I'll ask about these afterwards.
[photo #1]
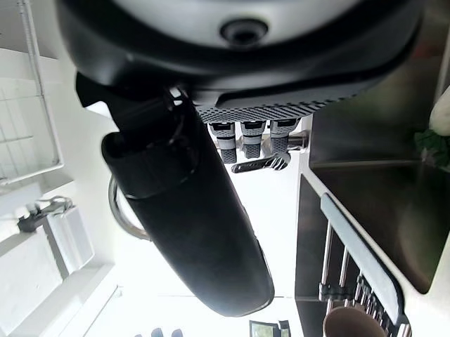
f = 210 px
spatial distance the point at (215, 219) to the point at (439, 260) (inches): 6.7
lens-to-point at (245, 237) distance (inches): 2.7
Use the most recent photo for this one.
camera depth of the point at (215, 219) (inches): 2.5
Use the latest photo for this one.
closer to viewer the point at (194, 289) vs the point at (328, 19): point at (328, 19)
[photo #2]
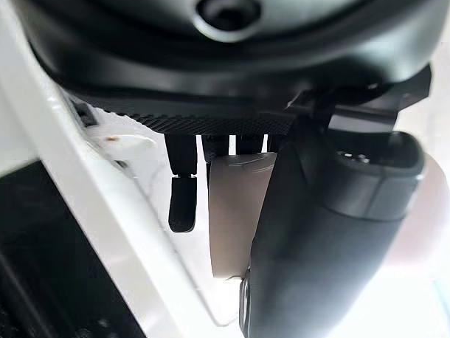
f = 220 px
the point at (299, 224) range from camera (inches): 2.3
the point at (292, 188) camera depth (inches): 2.3
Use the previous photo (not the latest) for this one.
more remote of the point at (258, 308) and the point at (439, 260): point at (439, 260)
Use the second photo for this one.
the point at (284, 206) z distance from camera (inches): 2.4
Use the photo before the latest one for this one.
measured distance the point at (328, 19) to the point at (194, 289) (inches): 3.3
